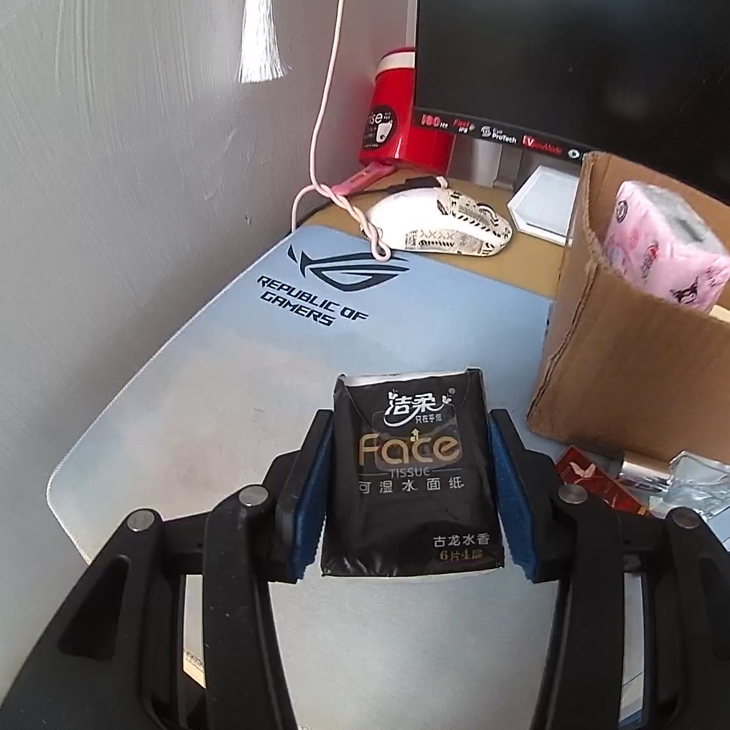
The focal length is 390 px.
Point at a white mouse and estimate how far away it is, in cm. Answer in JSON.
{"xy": [423, 219], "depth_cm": 28.8}
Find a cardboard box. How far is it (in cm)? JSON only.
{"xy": [639, 372], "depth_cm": 13.6}
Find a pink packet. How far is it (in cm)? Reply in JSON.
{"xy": [660, 245], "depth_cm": 13.7}
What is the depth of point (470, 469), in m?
0.102
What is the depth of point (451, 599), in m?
0.132
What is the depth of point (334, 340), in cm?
23.3
